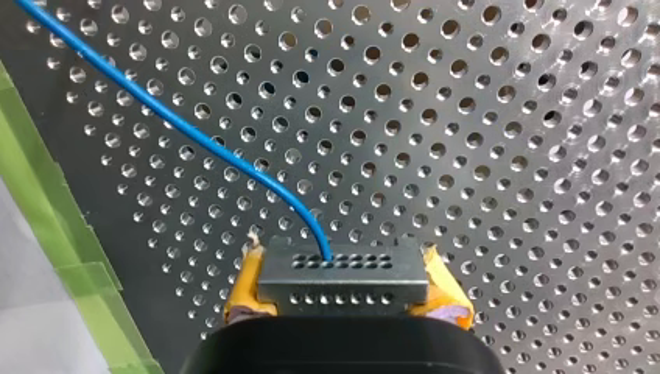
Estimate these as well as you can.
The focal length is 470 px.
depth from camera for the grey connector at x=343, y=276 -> Approx. 11.4 cm
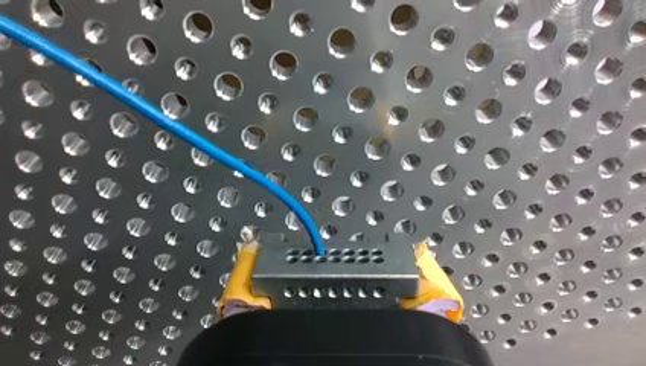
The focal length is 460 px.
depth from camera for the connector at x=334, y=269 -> Approx. 11.3 cm
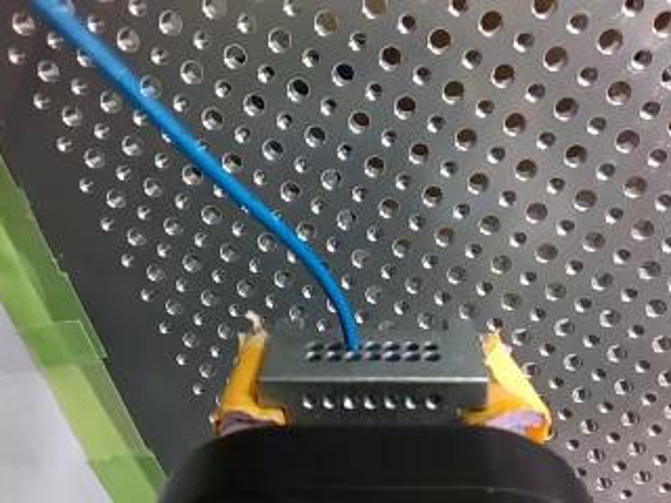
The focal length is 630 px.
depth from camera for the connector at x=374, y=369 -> Approx. 11.4 cm
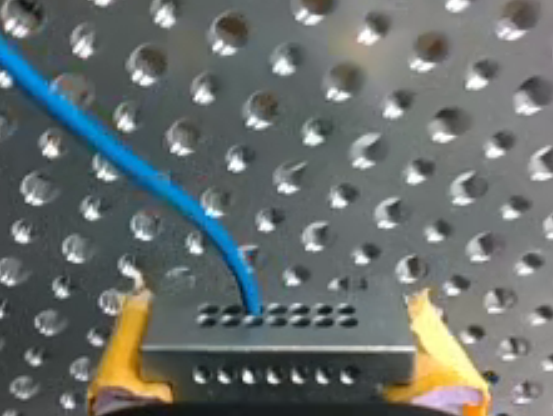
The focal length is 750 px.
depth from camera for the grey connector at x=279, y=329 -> Approx. 11.5 cm
